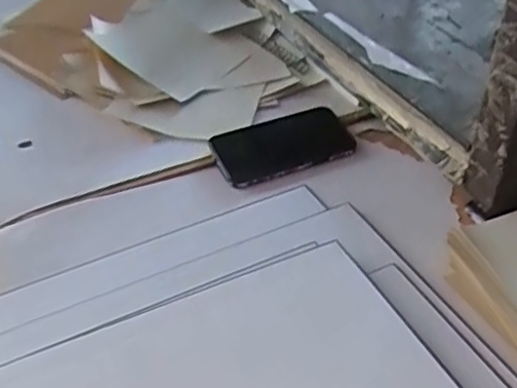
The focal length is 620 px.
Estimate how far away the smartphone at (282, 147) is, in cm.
66.3
